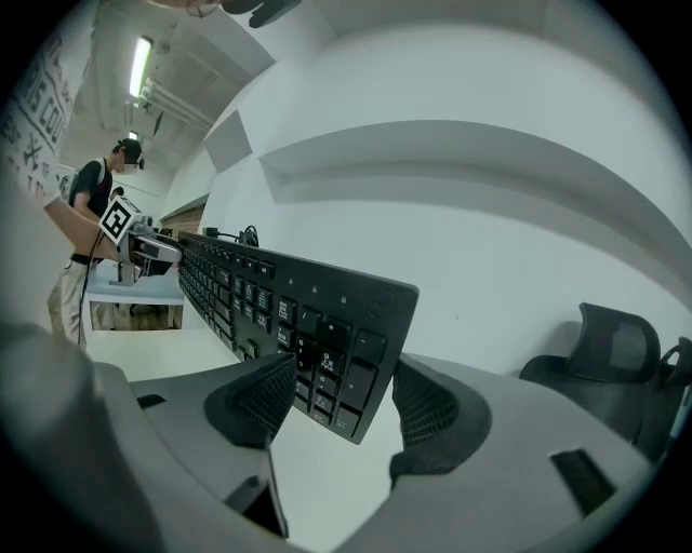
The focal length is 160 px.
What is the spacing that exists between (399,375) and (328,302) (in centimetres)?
5.1

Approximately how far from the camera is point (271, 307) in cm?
9.8

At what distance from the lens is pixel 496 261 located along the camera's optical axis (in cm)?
32.7

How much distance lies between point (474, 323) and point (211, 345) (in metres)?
0.756

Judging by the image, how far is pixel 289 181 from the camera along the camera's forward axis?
2.206 feet

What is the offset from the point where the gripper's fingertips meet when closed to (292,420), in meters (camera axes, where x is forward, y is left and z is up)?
(0.153, 0.103, -0.252)

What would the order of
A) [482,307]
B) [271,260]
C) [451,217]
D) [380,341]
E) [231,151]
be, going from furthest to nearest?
[231,151], [451,217], [482,307], [271,260], [380,341]

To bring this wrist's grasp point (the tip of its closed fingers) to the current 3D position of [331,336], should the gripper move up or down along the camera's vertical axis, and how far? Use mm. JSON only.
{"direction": "up", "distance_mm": 20}

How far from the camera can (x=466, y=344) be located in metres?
0.332

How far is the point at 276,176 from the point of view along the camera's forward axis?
65.3cm

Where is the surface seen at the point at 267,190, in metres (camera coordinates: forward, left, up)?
(0.638, 0.346, 0.365)

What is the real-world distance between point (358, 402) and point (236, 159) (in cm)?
93.0

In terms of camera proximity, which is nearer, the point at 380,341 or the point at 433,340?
the point at 380,341

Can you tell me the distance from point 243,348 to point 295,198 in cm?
65.8

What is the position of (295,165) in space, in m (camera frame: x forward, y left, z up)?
(0.592, 0.208, 0.446)

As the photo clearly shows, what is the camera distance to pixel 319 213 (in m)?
0.573

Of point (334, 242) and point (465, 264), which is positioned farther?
point (334, 242)

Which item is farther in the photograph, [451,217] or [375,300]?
[451,217]

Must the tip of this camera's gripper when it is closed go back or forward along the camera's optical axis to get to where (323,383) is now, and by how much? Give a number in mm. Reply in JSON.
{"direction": "back", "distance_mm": 22}

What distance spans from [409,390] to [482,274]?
42.0 cm

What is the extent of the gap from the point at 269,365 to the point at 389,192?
529 millimetres

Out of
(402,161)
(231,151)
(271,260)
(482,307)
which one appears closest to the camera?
(271,260)

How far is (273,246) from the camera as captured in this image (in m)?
0.652

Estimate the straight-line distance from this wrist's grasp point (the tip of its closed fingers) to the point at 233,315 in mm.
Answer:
88

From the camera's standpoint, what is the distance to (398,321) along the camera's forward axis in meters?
0.068

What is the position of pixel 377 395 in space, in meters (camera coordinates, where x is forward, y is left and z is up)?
(0.072, -0.017, -0.064)

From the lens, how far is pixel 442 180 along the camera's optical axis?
0.405 m
